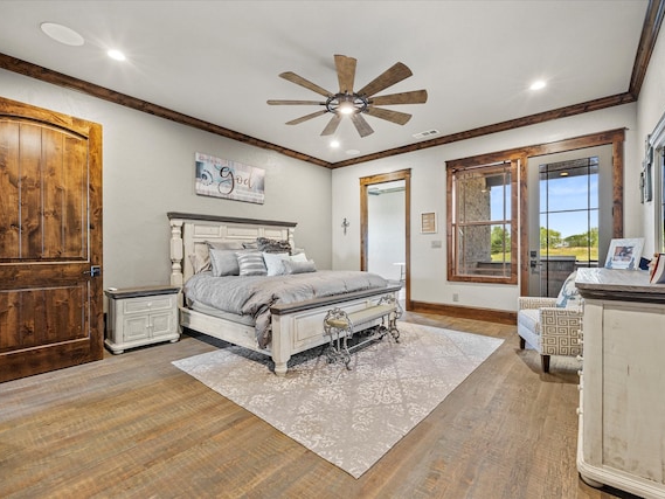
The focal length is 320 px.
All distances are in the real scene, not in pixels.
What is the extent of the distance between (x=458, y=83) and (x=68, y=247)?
4.32 m

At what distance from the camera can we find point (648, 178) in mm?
2775

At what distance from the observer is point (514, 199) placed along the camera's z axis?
180 inches

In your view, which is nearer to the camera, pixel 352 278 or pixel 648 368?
pixel 648 368

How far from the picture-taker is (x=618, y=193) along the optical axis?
377 centimetres

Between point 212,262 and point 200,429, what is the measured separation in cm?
248

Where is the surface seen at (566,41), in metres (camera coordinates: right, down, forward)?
(2.05, -1.82, 2.76)

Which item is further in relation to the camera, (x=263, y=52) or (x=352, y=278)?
(x=352, y=278)

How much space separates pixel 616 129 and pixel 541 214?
125cm

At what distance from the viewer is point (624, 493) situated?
1424 millimetres

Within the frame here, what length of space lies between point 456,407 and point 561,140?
3.87 meters

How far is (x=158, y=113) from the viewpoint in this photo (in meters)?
4.21

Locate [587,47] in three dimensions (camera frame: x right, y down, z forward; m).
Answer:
(2.29, -1.82, 2.82)

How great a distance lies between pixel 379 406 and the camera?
2.28m

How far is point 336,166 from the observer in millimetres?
6789

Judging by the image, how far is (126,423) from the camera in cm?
210

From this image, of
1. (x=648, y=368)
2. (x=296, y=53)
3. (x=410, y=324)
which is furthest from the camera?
(x=410, y=324)

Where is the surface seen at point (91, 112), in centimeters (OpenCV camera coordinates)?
(-270, -154, 370)

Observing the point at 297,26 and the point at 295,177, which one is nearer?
the point at 297,26

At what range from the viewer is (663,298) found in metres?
1.29

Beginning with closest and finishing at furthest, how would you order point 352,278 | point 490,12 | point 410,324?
1. point 490,12
2. point 352,278
3. point 410,324

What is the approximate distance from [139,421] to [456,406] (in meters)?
2.15

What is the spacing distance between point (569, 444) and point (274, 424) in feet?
5.71
